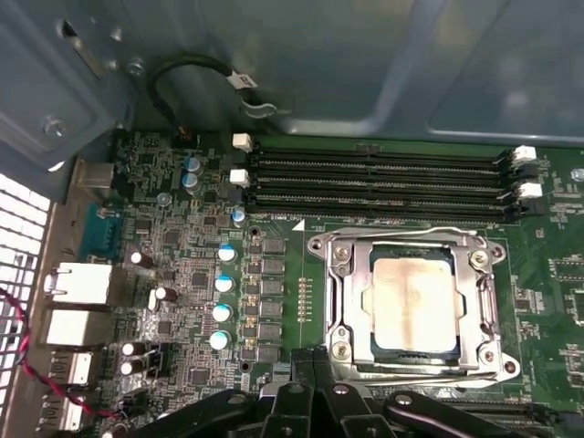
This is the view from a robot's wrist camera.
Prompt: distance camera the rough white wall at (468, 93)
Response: I can't answer that: there isn't a rough white wall in the photo.

Prompt: What's the camera depth reading for the thin metal lever at (429, 370)?
Response: Roughly 168 millimetres

Prompt: Give a pixel on any case wall, and its distance along the optical axis in millimetres.
Response: (365, 55), 149 millimetres

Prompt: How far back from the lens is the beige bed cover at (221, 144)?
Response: I don't see any beige bed cover in this image.

